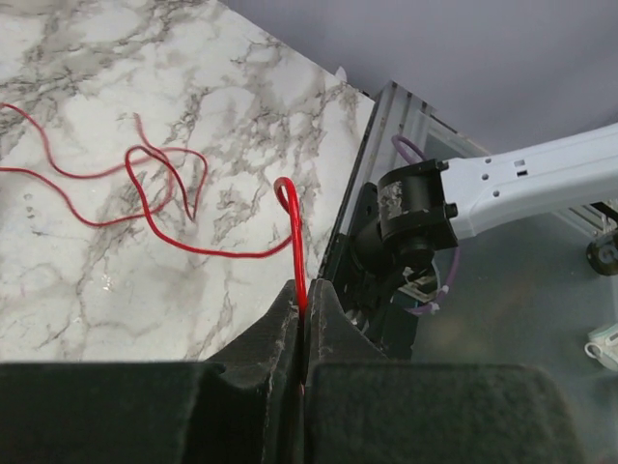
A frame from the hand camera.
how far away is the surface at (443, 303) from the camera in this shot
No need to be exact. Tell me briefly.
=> About 520 mm from the camera.
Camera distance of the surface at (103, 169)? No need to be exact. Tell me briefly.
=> Looks like 412 mm.
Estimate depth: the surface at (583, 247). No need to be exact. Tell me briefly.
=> Depth: 706 mm.
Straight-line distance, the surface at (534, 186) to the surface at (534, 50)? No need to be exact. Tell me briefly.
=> About 324 mm.
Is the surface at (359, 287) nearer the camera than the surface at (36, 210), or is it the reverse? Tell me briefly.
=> Should be the surface at (36, 210).
